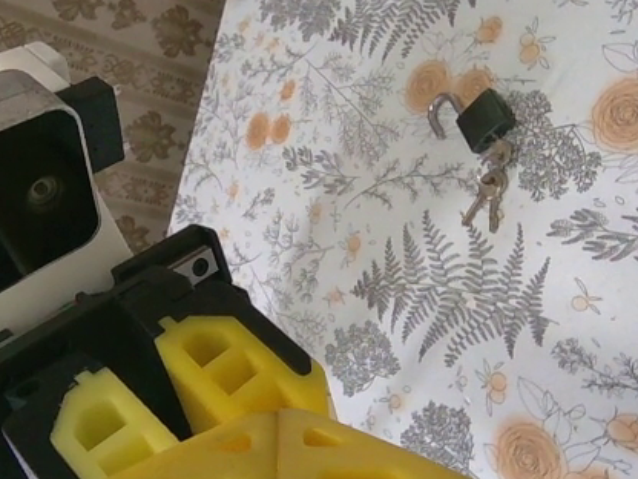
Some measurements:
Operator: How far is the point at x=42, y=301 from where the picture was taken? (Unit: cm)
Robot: 15.5
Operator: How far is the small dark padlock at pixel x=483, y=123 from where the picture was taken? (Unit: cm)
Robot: 38.2
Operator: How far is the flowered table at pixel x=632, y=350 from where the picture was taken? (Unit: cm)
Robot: 31.1
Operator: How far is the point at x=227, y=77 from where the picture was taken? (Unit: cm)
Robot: 67.0
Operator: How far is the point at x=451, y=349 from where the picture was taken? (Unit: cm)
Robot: 39.1
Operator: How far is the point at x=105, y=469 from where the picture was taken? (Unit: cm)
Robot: 11.9
